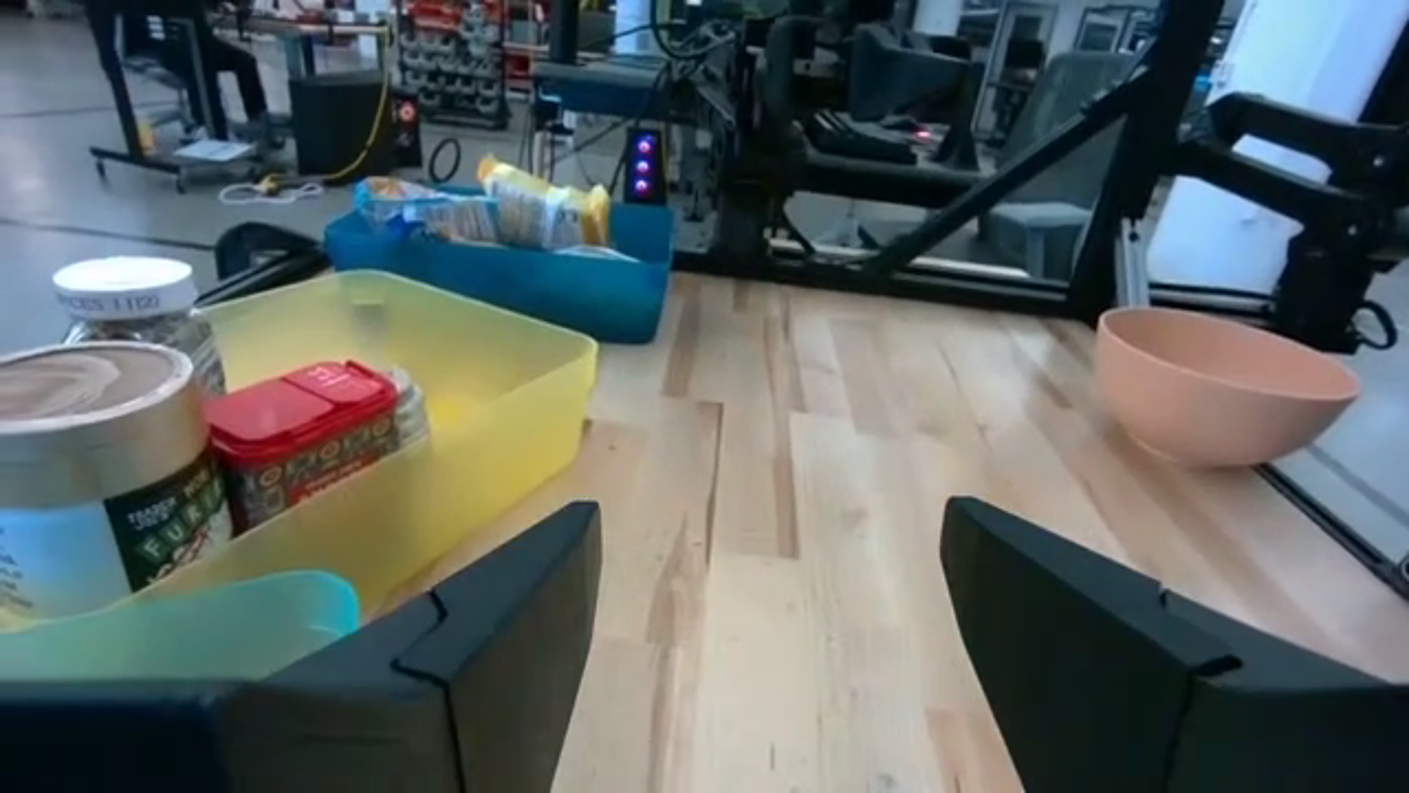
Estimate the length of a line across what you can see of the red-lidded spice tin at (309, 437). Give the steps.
Physical span ≈ 6.1 cm
Endpoints: (224, 466), (395, 409)
Span in pixels = √((395 − 224)² + (466 − 409)²) = 180 px
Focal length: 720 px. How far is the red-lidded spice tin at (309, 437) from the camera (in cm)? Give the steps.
Distance from the camera = focal length × physical span ÷ span in pixels = 720 × 6.1 ÷ 180 = 24.4 cm
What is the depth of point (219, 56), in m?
4.037
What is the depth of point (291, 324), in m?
0.417
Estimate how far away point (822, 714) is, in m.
0.266
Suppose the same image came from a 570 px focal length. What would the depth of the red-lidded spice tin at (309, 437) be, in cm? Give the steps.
Distance from the camera = focal length × physical span ÷ span in pixels = 570 × 6.1 ÷ 180 = 19.3 cm
